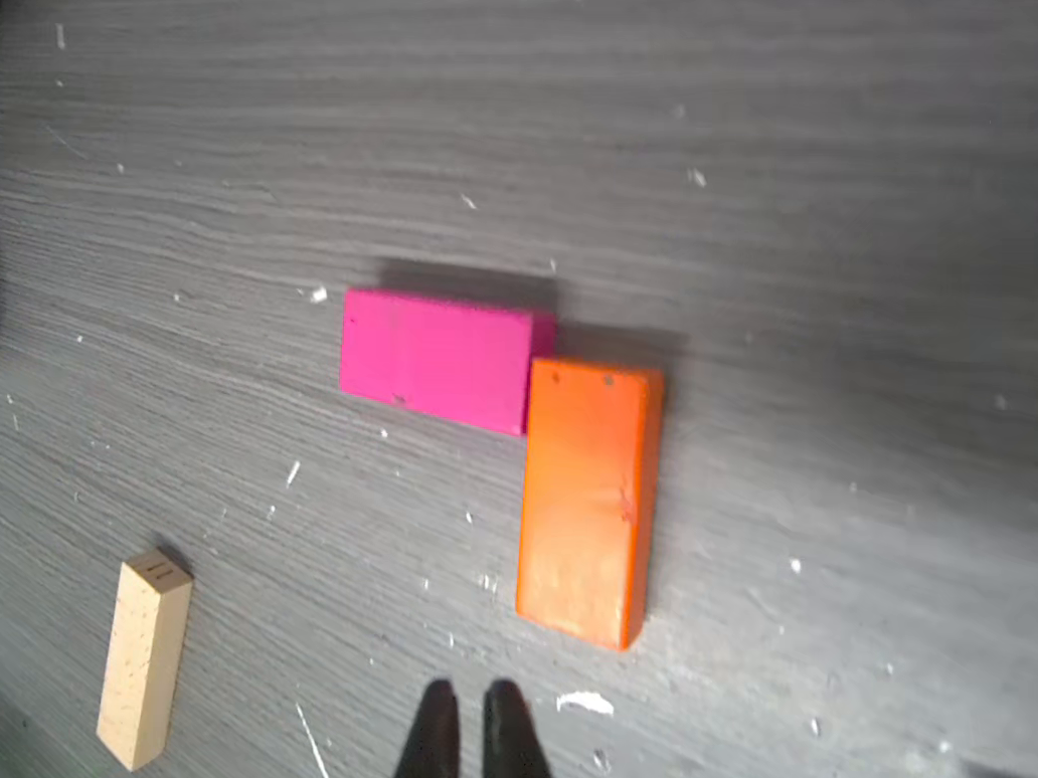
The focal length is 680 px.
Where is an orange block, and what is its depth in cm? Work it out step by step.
Location: (595, 406)
Endpoints: (576, 636), (598, 366)
Apparent size = sqrt((598 - 576)**2 + (636 - 366)**2) = 271 px
Real size ~ 6.0 cm
Depth = focal length * real size / apparent size = 680 * 6.0 / 271 = 15.1 cm
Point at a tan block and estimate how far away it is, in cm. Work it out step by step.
Location: (153, 586)
Endpoints: (128, 768), (160, 552)
Apparent size = sqrt((160 - 128)**2 + (768 - 552)**2) = 218 px
Real size ~ 8.0 cm
Depth = focal length * real size / apparent size = 680 * 8.0 / 218 = 25.0 cm
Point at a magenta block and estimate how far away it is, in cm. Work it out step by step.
Location: (435, 356)
Endpoints: (436, 415), (452, 302)
Apparent size = sqrt((452 - 436)**2 + (415 - 302)**2) = 114 px
Real size ~ 2.8 cm
Depth = focal length * real size / apparent size = 680 * 2.8 / 114 = 16.7 cm
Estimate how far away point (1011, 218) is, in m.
0.126
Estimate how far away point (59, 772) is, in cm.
31.6
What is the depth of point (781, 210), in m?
0.147
